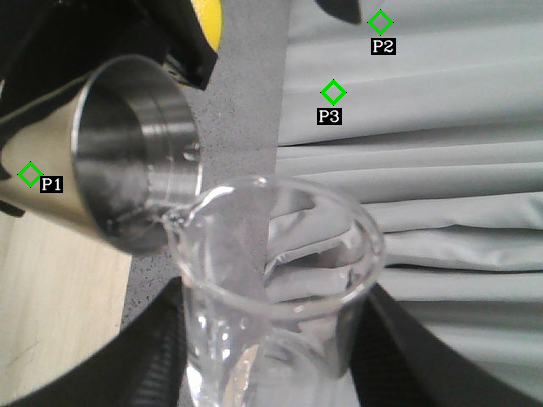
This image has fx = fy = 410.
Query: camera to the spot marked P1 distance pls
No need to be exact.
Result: Its depth is about 92 millimetres.
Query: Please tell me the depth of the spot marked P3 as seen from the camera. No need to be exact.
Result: Looks like 659 millimetres.
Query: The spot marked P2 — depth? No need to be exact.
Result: The camera is 681 millimetres from the spot marked P2.
